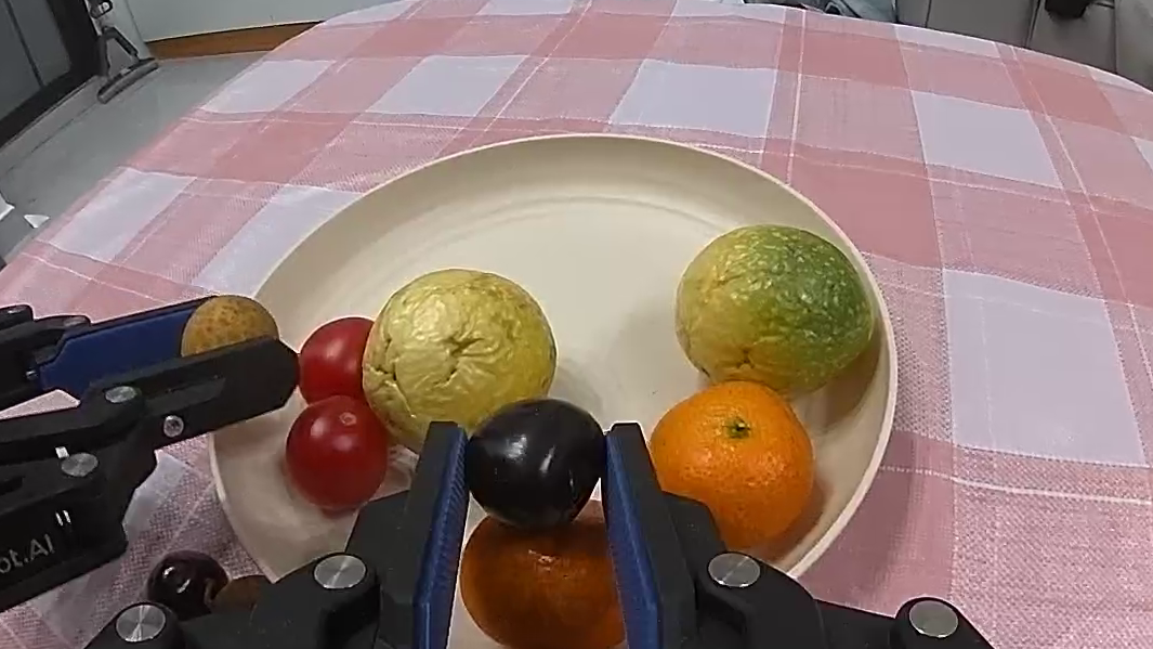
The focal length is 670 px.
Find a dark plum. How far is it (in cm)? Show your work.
Position in the image: (533, 464)
Endpoints: (498, 518), (569, 401)
Size in pixels = √((569 - 498)² + (518 - 401)²) = 137 px
Physical size ≈ 2.5 cm
Depth = focal length × physical size / size in pixels = 670 × 2.5 / 137 = 12.2 cm
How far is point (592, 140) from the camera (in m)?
0.253
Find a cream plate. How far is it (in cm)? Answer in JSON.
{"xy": [565, 229], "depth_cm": 24.7}
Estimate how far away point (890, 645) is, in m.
0.066
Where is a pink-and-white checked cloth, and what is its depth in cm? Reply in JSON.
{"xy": [987, 208], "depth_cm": 23.0}
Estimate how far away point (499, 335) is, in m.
0.157
